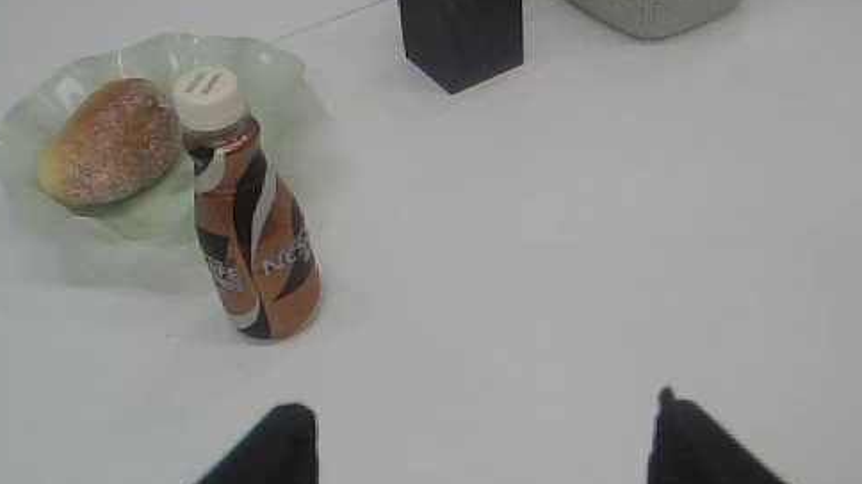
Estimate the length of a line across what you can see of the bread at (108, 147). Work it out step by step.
Real size ~ 6.4 cm
Opposite edges: (75, 114), (146, 185)
Size in the image = sqrt((146 - 75)**2 + (185 - 114)**2) = 100 px
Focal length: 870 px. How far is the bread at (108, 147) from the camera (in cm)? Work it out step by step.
Depth = focal length * real size / size in the image = 870 * 6.4 / 100 = 55.7 cm
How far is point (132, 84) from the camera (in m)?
0.608
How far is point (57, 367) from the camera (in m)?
0.514
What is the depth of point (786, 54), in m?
0.690
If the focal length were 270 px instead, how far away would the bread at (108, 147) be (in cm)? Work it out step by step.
Depth = focal length * real size / size in the image = 270 * 6.4 / 100 = 17.3 cm
